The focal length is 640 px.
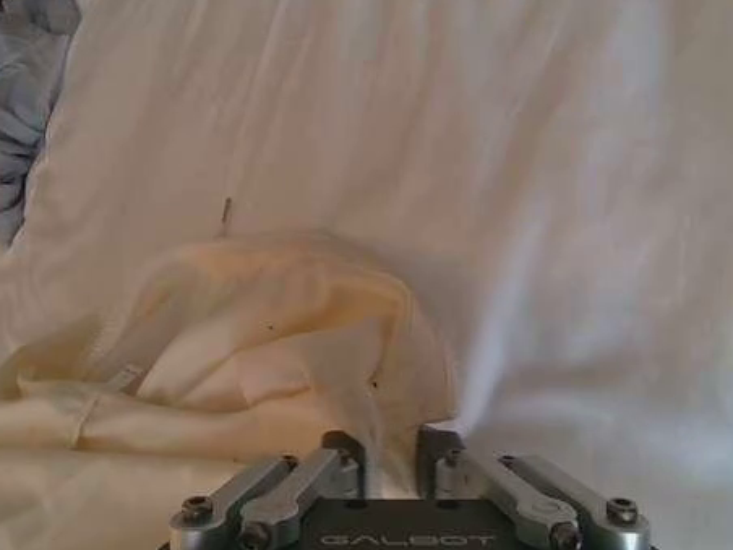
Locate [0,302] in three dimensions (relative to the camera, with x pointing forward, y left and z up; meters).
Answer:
(1.032, 0.604, -0.046)

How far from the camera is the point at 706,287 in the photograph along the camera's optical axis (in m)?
0.179

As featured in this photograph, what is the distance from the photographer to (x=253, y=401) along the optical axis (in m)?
0.280

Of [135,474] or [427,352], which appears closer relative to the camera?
[427,352]

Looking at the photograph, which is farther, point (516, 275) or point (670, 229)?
point (516, 275)

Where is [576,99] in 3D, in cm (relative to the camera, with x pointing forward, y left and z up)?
(21.4, -7.0, 5.8)

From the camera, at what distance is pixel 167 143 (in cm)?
49.9

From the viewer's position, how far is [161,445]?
0.313 meters

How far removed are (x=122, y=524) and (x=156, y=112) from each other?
1.160 feet

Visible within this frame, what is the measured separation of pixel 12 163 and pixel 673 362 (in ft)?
3.650

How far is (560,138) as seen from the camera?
0.216m

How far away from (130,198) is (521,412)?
44.3 centimetres

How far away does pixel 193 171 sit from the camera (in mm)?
443

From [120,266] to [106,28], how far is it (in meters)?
0.367

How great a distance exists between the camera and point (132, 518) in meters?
0.302

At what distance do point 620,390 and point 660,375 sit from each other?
0.041 ft

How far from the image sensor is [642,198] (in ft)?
0.640

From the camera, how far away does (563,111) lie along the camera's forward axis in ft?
0.712

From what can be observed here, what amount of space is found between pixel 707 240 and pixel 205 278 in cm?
24.7

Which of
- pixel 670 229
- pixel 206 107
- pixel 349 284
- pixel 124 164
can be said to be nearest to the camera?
pixel 670 229

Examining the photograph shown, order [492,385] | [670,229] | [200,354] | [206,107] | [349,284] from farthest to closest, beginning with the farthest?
[206,107] → [200,354] → [349,284] → [492,385] → [670,229]

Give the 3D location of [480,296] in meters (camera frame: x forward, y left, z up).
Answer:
(0.227, -0.041, -0.008)
